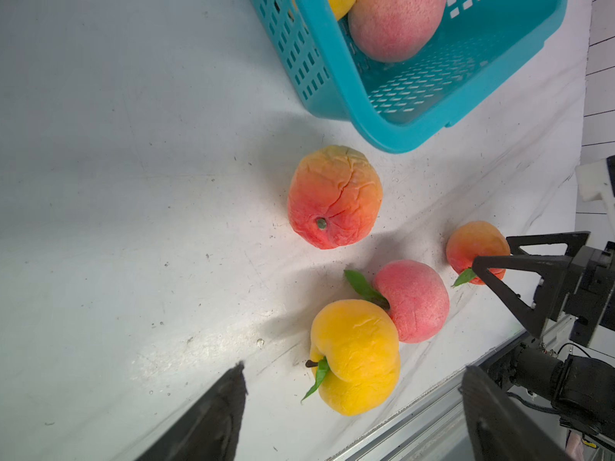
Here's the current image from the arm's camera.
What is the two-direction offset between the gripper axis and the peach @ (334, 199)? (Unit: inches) left 0.3 inches, up 1.2 inches
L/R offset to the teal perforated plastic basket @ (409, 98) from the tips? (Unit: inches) right 1.7 inches
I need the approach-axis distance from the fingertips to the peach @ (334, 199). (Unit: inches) around 3.6 inches
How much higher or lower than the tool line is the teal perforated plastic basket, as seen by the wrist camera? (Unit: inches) up 3.3 inches
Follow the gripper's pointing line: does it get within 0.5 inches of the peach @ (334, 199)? no
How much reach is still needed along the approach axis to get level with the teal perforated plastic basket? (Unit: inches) around 5.2 inches
